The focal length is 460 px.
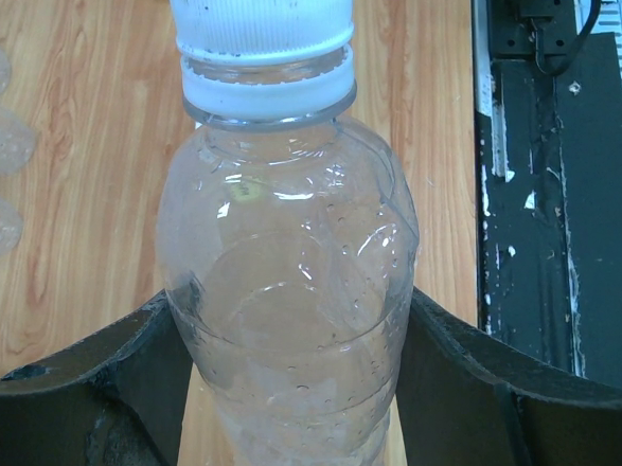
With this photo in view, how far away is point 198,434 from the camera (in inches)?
13.59

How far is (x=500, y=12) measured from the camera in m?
0.398

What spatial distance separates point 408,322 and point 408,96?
0.312m

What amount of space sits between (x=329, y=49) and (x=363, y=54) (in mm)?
364

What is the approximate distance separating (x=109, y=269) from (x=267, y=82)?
0.353 meters

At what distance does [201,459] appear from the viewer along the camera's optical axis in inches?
13.44

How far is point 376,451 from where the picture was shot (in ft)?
0.443

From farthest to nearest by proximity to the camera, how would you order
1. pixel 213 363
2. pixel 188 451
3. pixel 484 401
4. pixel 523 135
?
pixel 523 135, pixel 188 451, pixel 213 363, pixel 484 401

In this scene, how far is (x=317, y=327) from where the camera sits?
8.9 cm

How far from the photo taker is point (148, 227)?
0.382 metres

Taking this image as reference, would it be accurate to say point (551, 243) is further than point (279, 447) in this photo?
Yes

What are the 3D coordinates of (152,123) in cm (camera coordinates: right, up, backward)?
(-14.1, 9.7, -40.2)

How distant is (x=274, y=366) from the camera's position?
3.68 inches

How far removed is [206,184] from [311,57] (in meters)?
0.030

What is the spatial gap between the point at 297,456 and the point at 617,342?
12.61 inches

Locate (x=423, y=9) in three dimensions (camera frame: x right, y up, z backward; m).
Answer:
(0.100, 0.201, -0.411)

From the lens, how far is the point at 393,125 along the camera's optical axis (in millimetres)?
389

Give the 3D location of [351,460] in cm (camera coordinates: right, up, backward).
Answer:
(1.1, -6.2, -12.4)

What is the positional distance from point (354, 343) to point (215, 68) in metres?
0.059

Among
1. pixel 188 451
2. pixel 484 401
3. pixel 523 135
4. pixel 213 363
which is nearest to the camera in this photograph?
pixel 484 401

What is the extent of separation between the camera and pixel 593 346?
340 millimetres

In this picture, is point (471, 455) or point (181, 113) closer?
point (471, 455)

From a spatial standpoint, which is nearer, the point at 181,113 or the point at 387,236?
the point at 387,236
